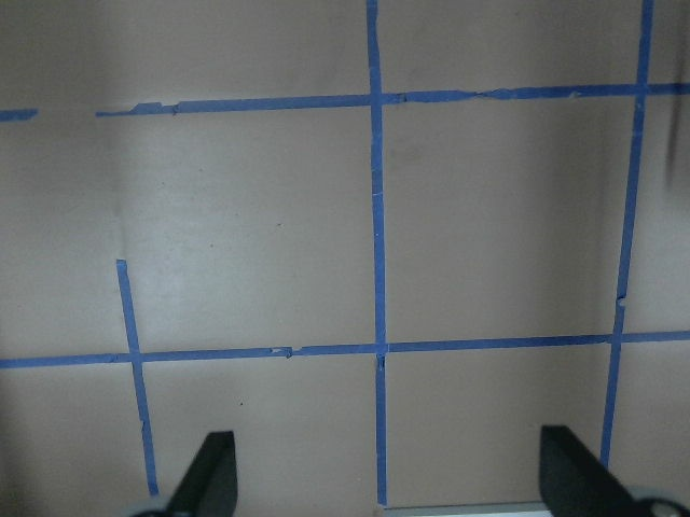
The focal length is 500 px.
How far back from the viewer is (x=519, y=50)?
1.431 feet

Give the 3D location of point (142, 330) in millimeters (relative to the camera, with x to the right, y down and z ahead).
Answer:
(-202, 71, 495)

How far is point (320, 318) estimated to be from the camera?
1.622 feet

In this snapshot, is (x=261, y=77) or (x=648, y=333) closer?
(x=261, y=77)

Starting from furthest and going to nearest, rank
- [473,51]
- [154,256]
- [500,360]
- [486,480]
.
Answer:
1. [486,480]
2. [500,360]
3. [154,256]
4. [473,51]

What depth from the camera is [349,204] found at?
46.7 cm

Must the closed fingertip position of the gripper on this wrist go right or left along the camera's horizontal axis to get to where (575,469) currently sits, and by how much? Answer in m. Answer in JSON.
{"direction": "right", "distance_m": 0.044}

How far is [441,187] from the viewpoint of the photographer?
18.30 inches

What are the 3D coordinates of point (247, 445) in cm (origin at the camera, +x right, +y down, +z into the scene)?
(-10.5, 19.7, 52.8)

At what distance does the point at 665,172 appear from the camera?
0.463 meters

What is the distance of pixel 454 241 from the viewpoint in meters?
0.477

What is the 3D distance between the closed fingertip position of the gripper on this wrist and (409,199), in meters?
0.330

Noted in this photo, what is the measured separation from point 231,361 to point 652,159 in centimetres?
44.5

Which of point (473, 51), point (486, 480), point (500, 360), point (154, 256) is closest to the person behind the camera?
point (473, 51)

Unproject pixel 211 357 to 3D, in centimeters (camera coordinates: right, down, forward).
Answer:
(-13.6, 9.9, 50.3)

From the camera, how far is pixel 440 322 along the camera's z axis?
1.630 feet

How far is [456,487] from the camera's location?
544 mm

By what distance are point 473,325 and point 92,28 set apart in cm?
44.0

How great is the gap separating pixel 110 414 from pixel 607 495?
0.518m

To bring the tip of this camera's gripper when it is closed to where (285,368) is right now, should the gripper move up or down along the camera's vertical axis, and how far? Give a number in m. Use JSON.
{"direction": "down", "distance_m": 0.054}

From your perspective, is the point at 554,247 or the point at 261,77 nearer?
the point at 261,77

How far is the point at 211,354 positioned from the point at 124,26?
0.310 metres

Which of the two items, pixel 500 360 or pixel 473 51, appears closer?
pixel 473 51

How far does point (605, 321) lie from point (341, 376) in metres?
0.269

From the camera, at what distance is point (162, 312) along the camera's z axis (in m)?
0.491

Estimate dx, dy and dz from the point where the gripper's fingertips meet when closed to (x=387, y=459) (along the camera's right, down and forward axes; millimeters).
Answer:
(31, 157, 374)

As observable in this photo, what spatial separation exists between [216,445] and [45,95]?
1.410ft
